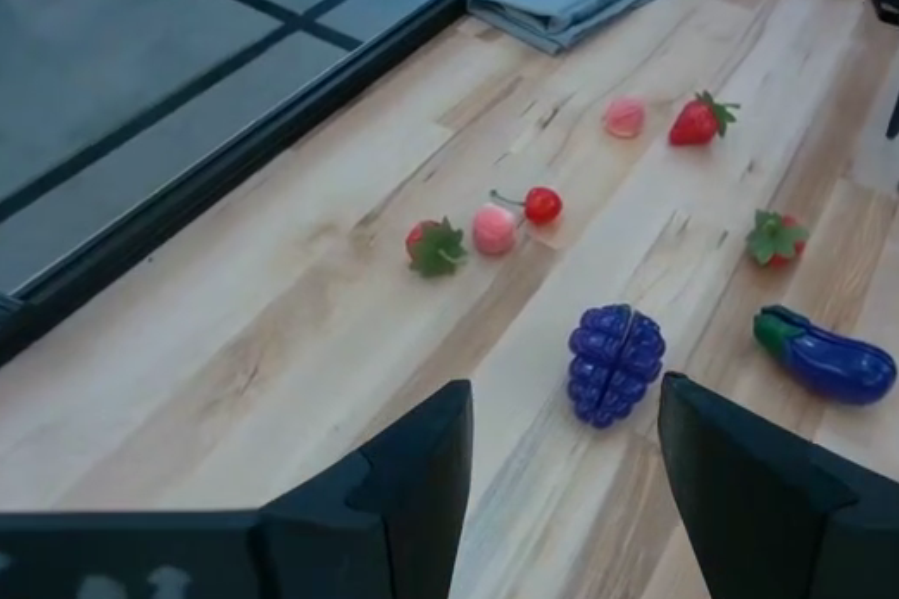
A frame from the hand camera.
* **end effector lateral offset to the eggplant:** right by 15.7 cm
* **TCP approach distance the eggplant:** 17.4 cm
